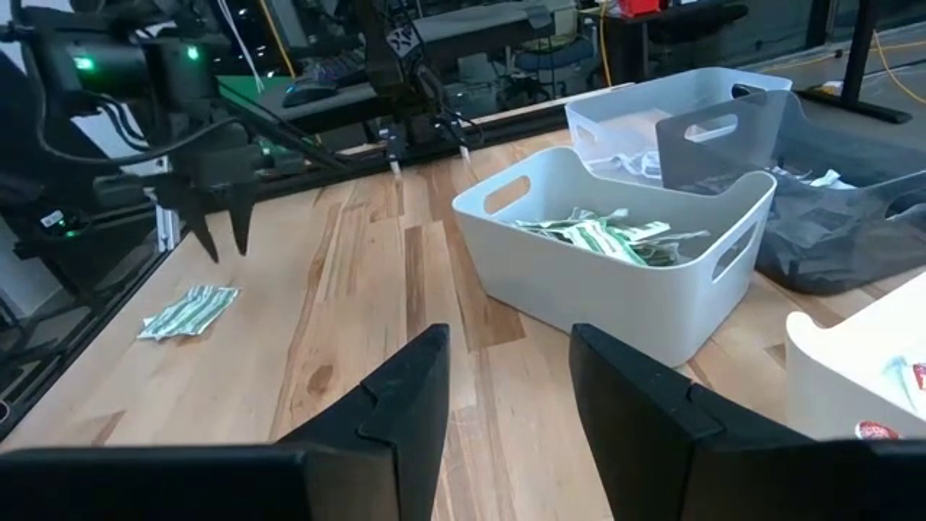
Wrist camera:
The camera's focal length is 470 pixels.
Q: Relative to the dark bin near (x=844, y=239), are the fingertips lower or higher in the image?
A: The fingertips are lower in the image.
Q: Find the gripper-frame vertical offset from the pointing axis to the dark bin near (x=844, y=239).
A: The up/down move of the end effector in its own frame that lines it up with the dark bin near (x=844, y=239) is 4.0 cm down.
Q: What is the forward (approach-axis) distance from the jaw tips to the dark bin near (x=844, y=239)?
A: Along the tool axis, the dark bin near (x=844, y=239) sits beyond the tool tip by 20.1 cm.
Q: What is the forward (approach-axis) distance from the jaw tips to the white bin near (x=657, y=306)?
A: Along the tool axis, the white bin near (x=657, y=306) sits beyond the tool tip by 14.0 cm.
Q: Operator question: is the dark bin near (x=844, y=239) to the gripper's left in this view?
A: no
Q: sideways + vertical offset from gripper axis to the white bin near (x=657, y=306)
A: To center the white bin near (x=657, y=306) on the tool axis, the gripper moves 9.3 cm to the right and 5.9 cm down.
